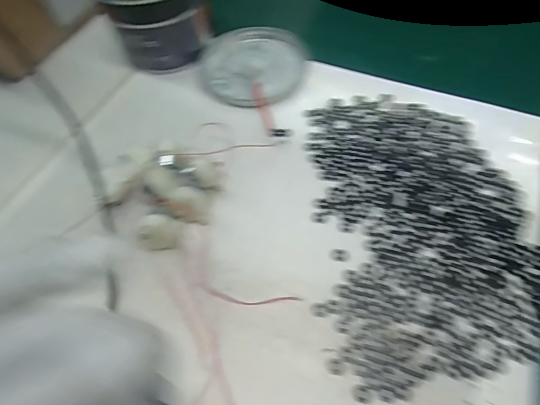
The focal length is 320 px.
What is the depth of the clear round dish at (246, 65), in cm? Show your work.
Endpoints: (200, 67), (307, 67)
True size ≈ 13.6 cm
Apparent size = 307 - 200 = 107 px
Distance from the camera = focal length * true size / apparent size = 320 * 13.6 / 107 = 40.7 cm
